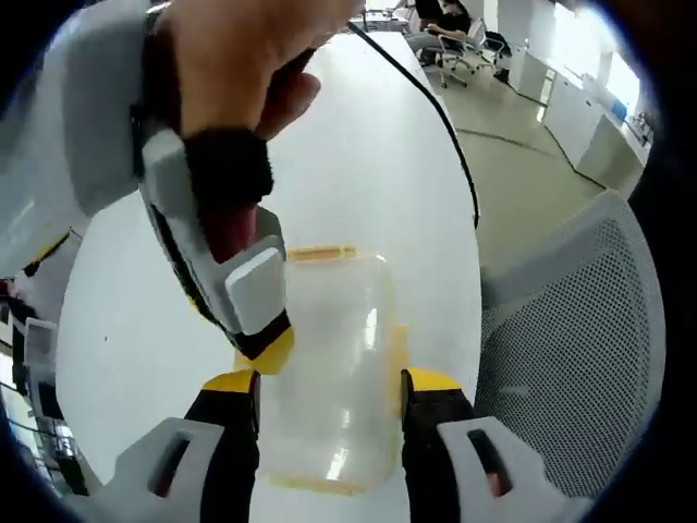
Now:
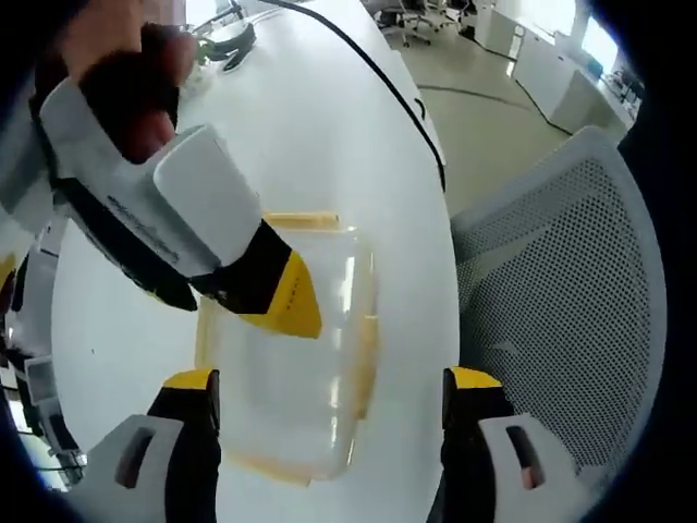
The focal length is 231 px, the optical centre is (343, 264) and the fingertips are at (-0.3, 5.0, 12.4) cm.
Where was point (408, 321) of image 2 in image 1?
[430, 348]
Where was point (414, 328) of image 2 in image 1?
[435, 355]
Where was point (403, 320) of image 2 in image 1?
[424, 347]
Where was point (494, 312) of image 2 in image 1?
[512, 353]
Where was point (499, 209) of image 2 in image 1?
[526, 263]
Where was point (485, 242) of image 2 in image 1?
[511, 292]
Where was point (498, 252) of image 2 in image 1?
[521, 301]
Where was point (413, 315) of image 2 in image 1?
[435, 343]
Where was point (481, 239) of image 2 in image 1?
[508, 289]
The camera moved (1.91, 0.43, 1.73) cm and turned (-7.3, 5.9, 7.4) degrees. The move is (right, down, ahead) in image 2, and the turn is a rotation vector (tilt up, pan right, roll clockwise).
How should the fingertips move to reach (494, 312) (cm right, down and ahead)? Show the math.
Same point in image 1: (512, 353)
Lens distortion: too large to triangulate
Depth ≈ 18.6 cm
Right of the camera ≈ 14.8 cm
Down from the camera ≈ 4.6 cm
From the fingertips = (right, down, depth) − fingertips = (14.8, 4.6, 18.6) − (-0.3, 5.0, 12.4) = (15.1, -0.4, 6.2) cm
Is that point where the fingertips would close? no
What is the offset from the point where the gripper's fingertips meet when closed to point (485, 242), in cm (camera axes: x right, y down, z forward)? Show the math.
Same point in image 1: (511, 292)
Lens distortion: too large to triangulate
Depth ≈ 19.0 cm
Right of the camera ≈ 13.6 cm
Down from the camera ≈ -2.1 cm
From the fingertips = (right, down, depth) − fingertips = (13.6, -2.1, 19.0) − (-0.3, 5.0, 12.4) = (13.9, -7.1, 6.6) cm
Is that point where the fingertips would close? no
